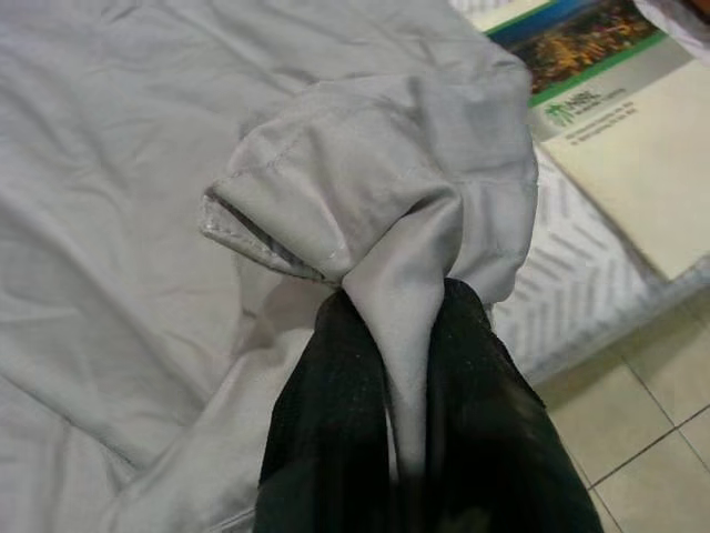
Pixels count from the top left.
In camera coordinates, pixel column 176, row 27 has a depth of 0.352 meters.
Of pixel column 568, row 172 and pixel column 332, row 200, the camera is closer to pixel column 332, row 200.
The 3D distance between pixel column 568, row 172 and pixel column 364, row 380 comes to 0.337 meters.
